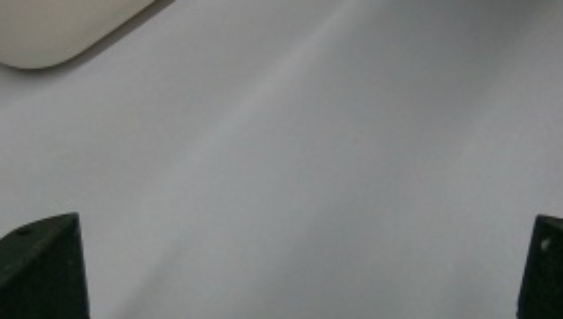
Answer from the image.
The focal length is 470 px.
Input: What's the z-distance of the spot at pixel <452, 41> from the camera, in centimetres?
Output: Maybe 22.0 centimetres.
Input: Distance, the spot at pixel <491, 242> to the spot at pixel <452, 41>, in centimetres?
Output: Somewhere around 10.7 centimetres.
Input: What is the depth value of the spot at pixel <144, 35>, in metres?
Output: It's roughly 0.254 metres from the lens.
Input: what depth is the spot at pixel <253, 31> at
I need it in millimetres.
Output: The camera is 244 millimetres from the spot at pixel <253, 31>.
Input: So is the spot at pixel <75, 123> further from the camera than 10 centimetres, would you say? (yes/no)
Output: yes
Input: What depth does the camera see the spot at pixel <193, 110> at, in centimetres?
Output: I'd estimate 20.8 centimetres.
